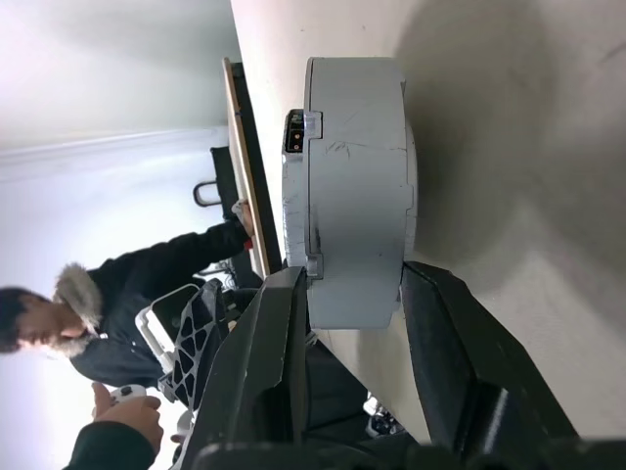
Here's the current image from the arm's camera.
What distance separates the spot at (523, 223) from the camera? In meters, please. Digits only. 0.105
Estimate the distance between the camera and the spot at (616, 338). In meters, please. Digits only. 0.088
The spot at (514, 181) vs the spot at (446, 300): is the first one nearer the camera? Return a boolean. false
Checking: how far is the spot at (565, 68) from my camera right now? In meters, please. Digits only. 0.083
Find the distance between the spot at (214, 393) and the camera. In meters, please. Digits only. 0.060
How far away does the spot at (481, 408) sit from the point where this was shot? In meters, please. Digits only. 0.063
